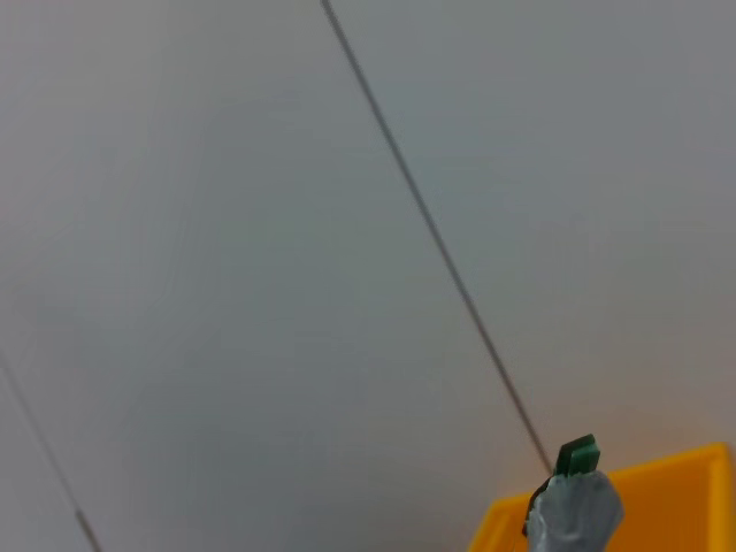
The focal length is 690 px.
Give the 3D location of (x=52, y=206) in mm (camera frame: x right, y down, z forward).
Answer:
(-241, -53, 523)

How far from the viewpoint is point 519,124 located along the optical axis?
0.37 metres

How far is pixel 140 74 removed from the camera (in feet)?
1.51

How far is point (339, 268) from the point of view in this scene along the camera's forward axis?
1.427 ft

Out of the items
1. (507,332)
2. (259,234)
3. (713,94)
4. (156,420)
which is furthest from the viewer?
(156,420)

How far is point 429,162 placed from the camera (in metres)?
0.40

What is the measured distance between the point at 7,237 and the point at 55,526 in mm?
261

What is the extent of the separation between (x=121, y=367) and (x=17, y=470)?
0.18 metres

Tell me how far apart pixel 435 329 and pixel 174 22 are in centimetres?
25.2

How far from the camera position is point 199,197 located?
465 mm

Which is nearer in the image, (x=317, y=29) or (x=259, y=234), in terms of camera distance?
(x=317, y=29)

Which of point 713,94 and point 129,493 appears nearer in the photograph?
point 713,94

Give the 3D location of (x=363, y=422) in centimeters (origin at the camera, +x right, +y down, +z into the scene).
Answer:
(-0.8, 9.5, 45.7)

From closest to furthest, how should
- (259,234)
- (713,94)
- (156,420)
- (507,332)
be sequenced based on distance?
(713,94), (507,332), (259,234), (156,420)

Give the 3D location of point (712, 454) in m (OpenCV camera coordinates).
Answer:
(0.169, 0.089, 0.353)

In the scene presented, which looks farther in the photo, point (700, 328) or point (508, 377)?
point (508, 377)

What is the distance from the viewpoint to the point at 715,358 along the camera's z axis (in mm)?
358

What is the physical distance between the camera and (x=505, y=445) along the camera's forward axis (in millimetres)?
419

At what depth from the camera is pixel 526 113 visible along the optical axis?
36.9 centimetres

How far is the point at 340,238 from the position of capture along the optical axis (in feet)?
1.41

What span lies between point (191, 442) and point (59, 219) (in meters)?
0.19

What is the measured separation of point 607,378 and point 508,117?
0.15 m

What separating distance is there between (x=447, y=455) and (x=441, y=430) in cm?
1.7
